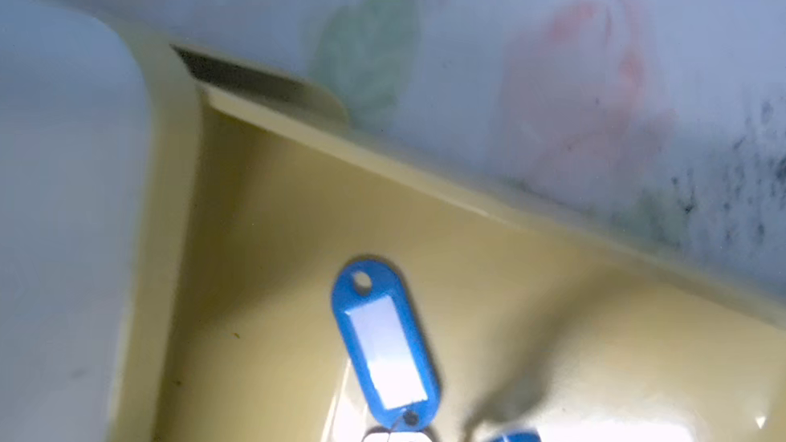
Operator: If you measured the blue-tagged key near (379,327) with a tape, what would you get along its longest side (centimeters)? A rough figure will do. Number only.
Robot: 5
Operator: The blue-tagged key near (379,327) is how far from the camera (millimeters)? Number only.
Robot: 154
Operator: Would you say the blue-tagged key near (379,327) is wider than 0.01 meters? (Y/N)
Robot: Y
